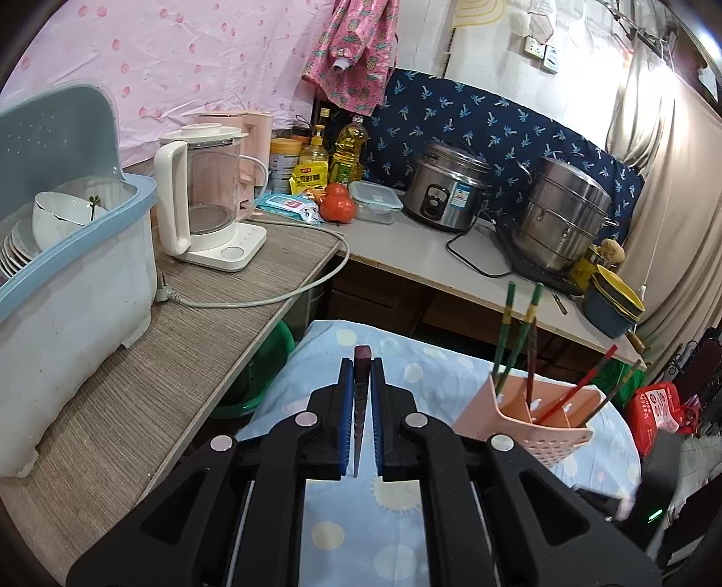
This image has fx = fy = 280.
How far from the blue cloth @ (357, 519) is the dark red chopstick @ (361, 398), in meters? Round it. 0.22 m.
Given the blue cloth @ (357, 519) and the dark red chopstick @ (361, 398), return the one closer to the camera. The dark red chopstick.
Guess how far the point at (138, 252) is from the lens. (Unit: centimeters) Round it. 21 cm.
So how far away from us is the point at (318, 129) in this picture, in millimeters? 673 mm.
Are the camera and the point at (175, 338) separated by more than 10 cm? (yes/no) Yes.
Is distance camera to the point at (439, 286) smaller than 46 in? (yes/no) Yes.
